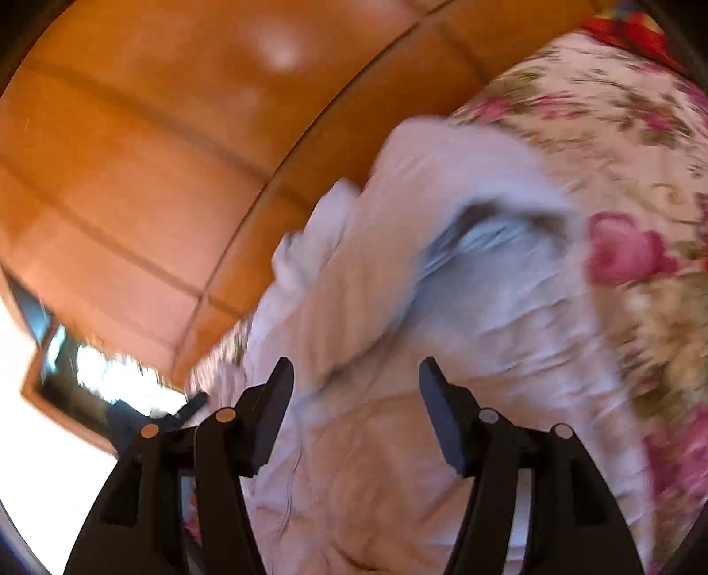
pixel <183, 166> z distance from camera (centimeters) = 39.2
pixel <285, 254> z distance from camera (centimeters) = 36.3
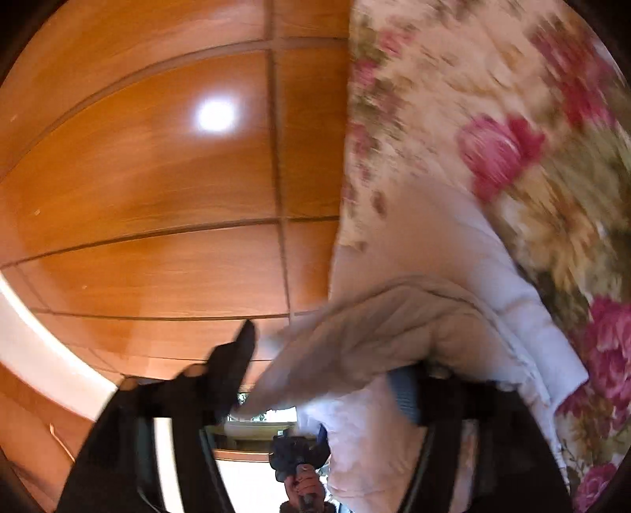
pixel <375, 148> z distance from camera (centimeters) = 28.6
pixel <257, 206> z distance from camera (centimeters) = 53.6
